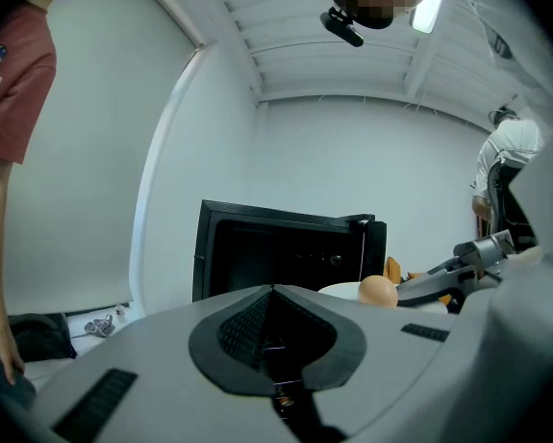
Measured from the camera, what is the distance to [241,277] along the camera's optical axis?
1.819 feet

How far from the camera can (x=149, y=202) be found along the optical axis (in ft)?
1.950

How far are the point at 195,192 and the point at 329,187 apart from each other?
1221 mm

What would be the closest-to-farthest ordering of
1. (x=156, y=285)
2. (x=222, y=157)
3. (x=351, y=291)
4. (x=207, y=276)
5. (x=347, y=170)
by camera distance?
(x=351, y=291) → (x=207, y=276) → (x=156, y=285) → (x=222, y=157) → (x=347, y=170)

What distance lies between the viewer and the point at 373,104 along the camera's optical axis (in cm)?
136.8

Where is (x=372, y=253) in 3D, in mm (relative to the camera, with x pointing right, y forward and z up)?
(210, 284, -72)

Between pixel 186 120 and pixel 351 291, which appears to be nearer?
pixel 351 291

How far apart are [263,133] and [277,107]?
0.481 meters

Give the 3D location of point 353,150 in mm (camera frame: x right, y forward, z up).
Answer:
(850, 1400, 771)

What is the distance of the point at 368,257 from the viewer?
0.939 feet

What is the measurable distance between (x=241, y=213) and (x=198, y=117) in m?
0.998

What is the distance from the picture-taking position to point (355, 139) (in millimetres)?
1402

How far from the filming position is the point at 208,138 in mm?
928

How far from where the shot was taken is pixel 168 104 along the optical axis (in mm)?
650

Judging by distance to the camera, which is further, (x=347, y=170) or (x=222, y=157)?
(x=347, y=170)

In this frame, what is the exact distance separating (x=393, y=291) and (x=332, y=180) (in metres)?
1.463

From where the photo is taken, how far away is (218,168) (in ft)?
3.570

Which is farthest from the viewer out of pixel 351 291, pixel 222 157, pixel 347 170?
pixel 347 170

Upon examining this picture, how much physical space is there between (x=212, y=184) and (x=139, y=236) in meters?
0.614

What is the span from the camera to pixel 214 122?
0.970 m

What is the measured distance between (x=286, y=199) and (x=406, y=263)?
1.415 metres

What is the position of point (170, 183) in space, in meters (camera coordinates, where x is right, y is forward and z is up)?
(-0.594, 0.695, 0.210)
